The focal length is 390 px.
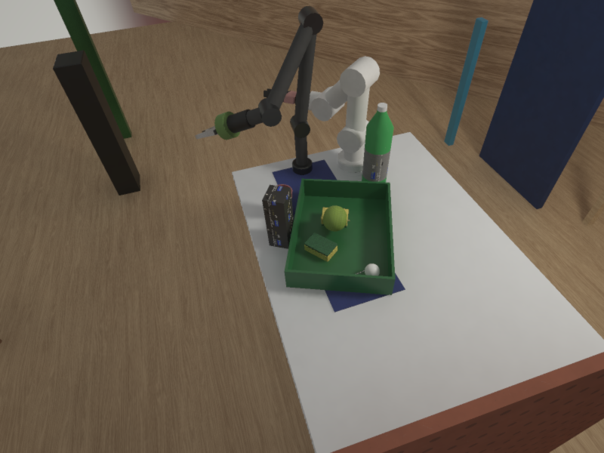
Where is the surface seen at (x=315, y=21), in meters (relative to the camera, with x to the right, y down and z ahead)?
(0.037, -0.578, 1.087)

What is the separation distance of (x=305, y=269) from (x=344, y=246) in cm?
15.1

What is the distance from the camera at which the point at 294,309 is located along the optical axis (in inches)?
41.99

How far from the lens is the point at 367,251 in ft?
3.910

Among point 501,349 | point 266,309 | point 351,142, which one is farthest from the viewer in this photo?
point 266,309

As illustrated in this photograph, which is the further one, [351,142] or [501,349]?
[351,142]

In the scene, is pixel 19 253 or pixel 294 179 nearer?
pixel 294 179

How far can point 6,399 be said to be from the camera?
64.88 inches

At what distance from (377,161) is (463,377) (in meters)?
0.705

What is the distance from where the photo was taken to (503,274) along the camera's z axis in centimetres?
111.6

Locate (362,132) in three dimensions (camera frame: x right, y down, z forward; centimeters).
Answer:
(21.6, -33.3, 136.9)

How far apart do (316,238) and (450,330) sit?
0.453m

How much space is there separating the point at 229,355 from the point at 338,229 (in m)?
0.910

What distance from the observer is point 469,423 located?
20.56 inches

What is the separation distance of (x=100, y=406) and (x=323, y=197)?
1276mm

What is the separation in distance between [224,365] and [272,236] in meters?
0.817

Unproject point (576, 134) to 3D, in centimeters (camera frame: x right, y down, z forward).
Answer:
(135.6, -45.7, 190.7)

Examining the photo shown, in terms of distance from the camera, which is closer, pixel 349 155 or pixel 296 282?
pixel 296 282

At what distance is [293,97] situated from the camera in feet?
4.763

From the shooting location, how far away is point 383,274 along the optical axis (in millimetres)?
1128

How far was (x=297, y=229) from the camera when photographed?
1.225 metres

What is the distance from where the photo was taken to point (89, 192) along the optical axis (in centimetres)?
257.9

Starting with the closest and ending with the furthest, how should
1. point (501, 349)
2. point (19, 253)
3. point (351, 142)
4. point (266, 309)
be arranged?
point (501, 349) → point (351, 142) → point (266, 309) → point (19, 253)
